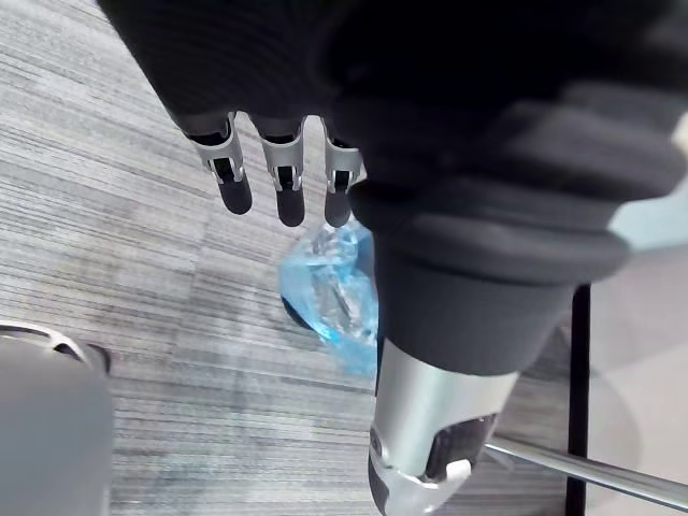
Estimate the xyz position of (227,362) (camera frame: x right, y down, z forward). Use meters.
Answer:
(-0.211, 0.160, 0.546)

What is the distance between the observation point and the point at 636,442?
2.763ft

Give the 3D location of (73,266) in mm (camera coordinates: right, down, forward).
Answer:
(-398, -2, 463)

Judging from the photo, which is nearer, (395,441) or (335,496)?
(395,441)

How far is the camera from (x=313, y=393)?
2.006 feet

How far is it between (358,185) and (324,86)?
0.75 inches

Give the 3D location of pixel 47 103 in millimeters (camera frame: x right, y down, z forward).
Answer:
(-444, -239, 467)

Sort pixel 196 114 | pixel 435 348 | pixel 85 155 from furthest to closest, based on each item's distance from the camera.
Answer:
pixel 85 155 > pixel 196 114 > pixel 435 348

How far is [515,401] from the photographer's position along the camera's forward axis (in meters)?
0.848

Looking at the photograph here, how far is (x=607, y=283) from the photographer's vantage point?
1.001 metres

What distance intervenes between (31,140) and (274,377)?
1.663 ft

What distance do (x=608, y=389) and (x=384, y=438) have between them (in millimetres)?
1153

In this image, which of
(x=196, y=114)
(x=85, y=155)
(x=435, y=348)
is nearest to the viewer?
(x=435, y=348)

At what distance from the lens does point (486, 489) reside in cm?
77.6

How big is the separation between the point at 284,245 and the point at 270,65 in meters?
0.561

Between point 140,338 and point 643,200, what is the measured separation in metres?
0.586

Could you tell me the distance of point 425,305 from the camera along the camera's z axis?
0.061m

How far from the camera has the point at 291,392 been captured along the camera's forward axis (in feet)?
1.943

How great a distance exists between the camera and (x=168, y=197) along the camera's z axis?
1.732 feet

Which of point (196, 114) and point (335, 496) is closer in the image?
point (196, 114)

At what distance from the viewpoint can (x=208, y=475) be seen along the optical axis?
0.517 meters

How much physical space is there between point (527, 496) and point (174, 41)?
44.06 inches

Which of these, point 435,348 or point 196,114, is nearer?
point 435,348
